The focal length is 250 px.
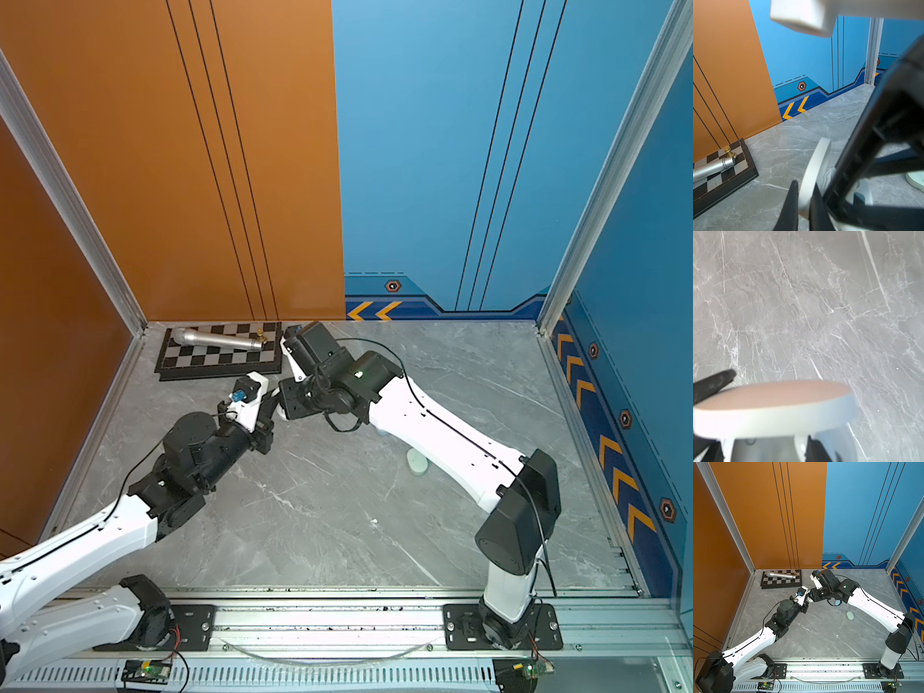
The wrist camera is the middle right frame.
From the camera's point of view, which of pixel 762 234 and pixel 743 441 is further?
pixel 762 234

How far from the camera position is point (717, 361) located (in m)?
0.368

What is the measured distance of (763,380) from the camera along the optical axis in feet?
1.163

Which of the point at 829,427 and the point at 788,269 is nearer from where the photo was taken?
the point at 829,427

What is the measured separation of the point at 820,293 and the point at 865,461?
198 millimetres

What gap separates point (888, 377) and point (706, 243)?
1.093ft

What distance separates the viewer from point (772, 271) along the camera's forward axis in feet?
1.203

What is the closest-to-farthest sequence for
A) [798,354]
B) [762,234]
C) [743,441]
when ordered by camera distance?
[743,441] → [798,354] → [762,234]

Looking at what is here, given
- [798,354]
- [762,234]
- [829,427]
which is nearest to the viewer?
[829,427]

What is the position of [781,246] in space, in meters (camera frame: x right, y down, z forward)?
(-0.041, -0.141, 0.368)

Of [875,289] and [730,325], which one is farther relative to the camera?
[730,325]

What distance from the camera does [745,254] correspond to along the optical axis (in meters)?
0.377

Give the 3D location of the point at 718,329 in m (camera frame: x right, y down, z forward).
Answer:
(-0.140, -0.025, 0.373)

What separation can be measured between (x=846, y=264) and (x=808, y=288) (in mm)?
60

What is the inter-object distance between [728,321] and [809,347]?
0.128 metres

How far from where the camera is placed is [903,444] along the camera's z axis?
0.323 m

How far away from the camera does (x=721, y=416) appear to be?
79 millimetres

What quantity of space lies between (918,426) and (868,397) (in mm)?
57

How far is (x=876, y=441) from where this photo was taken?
327 millimetres

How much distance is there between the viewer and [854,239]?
351 millimetres

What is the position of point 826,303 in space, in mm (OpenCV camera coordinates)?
(22, -56, 350)

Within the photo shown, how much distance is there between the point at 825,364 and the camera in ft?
1.126

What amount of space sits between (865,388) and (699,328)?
253 mm
